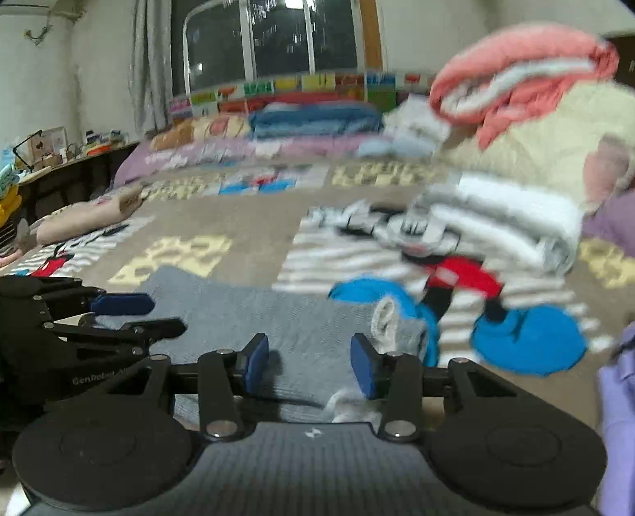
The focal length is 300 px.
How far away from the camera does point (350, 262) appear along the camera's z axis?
0.30 meters

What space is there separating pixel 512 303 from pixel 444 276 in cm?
7.2

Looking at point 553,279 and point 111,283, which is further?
point 111,283

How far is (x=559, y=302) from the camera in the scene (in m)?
0.21

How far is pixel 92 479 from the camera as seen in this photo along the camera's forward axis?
0.100ft

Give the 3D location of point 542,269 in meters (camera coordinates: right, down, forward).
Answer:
(0.234, 0.009, 0.252)

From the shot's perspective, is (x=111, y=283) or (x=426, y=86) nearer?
(x=111, y=283)

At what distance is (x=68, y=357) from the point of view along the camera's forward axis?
0.333ft

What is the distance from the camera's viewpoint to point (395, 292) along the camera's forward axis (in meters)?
0.25

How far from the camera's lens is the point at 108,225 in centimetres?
52.9

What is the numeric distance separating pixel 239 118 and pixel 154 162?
18.48 inches

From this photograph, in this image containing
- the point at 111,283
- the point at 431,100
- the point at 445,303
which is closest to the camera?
the point at 445,303

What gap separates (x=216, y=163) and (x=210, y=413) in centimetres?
129.5

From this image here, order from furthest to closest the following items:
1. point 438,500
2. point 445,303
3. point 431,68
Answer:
point 431,68
point 445,303
point 438,500

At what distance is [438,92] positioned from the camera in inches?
26.33

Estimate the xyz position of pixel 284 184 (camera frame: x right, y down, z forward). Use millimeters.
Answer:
(-74, -167, 671)

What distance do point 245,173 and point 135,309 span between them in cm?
75.2

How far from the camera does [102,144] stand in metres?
1.47

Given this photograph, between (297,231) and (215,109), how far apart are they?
1566 millimetres

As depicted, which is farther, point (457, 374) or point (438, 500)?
point (457, 374)

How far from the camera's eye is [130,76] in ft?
4.51

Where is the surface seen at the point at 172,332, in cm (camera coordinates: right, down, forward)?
(-9.1, 4.6, 17.1)

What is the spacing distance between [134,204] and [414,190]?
2.073ft
